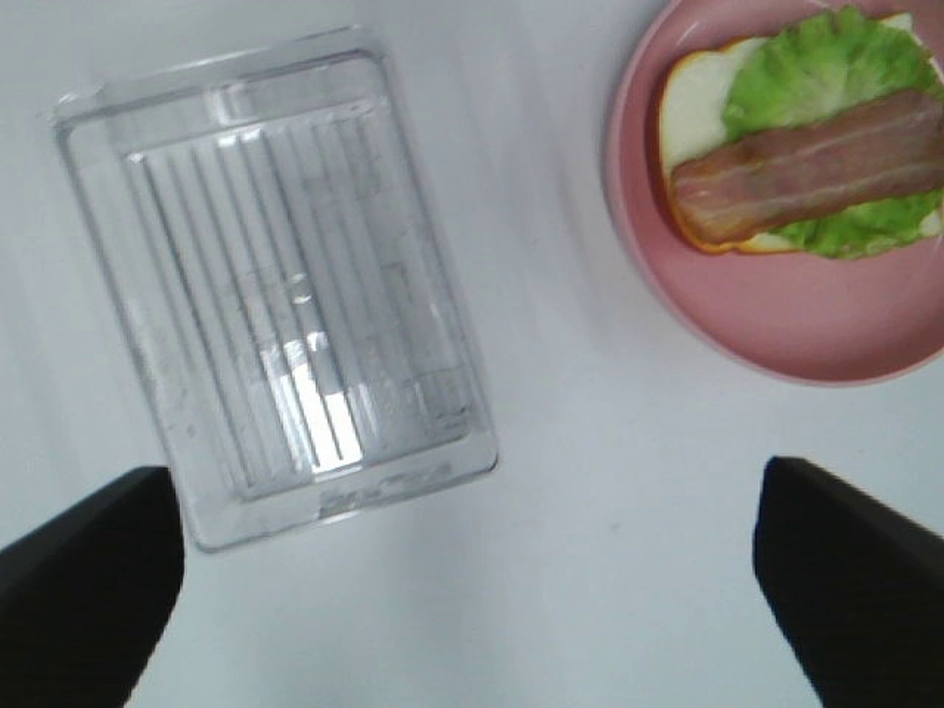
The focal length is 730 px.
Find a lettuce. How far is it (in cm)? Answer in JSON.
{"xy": [841, 59], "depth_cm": 34.1}
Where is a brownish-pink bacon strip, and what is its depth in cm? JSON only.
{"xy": [775, 177], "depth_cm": 33.1}
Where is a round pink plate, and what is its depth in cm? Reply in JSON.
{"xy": [801, 316], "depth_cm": 36.5}
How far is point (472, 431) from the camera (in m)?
0.357
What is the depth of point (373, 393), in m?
0.351
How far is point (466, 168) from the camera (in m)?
0.352
